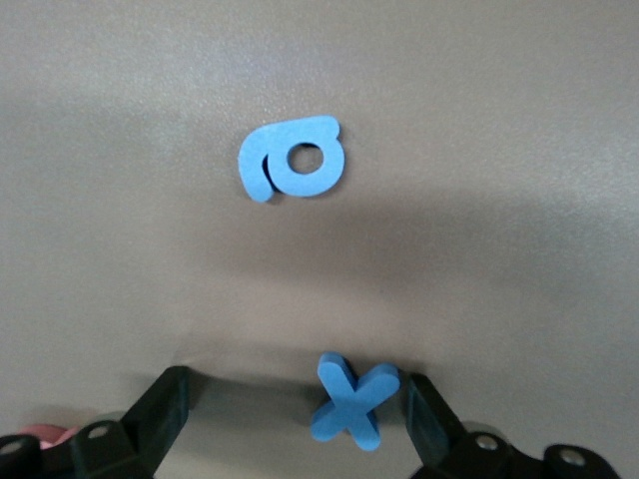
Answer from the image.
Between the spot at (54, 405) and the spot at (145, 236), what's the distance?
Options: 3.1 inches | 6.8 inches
3.1 inches
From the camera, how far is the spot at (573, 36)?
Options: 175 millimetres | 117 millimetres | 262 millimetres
117 millimetres
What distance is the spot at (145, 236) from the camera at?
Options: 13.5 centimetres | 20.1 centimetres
13.5 centimetres
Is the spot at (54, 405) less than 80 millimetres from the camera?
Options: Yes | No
No
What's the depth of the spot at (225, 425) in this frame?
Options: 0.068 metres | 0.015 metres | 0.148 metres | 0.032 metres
0.148 metres
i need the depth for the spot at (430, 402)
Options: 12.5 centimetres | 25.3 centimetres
12.5 centimetres
